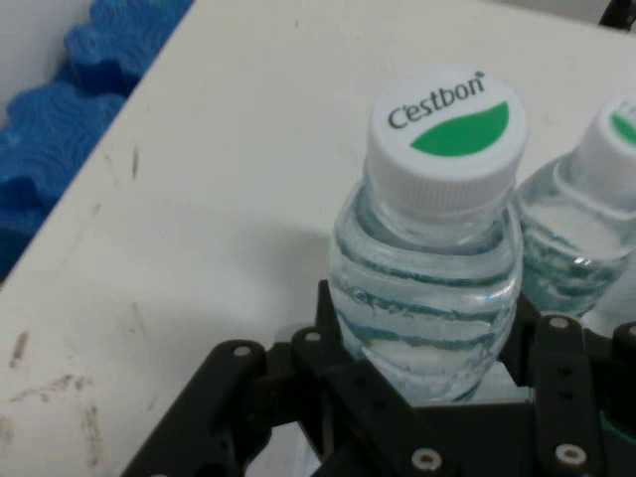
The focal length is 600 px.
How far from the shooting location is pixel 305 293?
0.392 meters

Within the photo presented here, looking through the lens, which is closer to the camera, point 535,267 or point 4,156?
point 535,267

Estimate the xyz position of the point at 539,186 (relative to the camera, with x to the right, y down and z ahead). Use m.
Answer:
(0.093, -0.022, 0.254)

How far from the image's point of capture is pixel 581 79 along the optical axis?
1.747ft

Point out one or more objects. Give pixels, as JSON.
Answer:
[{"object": "bottle", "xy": [430, 259]}]

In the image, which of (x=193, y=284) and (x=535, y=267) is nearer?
(x=535, y=267)

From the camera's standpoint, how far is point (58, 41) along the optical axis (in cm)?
58.3

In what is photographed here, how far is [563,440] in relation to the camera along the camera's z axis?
0.097 meters

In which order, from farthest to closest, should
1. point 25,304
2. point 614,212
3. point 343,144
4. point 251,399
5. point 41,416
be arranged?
1. point 343,144
2. point 25,304
3. point 41,416
4. point 614,212
5. point 251,399

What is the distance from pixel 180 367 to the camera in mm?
360

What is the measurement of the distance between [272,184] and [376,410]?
13.67 inches

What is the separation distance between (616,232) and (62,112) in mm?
452

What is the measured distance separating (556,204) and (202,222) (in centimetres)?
24.8

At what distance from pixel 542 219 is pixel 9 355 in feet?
1.004

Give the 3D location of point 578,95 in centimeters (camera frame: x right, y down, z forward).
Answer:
(22.3, -12.2, 52.0)

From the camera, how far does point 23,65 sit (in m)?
0.554

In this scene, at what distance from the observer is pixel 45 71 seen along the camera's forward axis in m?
0.577

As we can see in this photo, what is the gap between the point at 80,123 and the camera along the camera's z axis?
0.519 meters
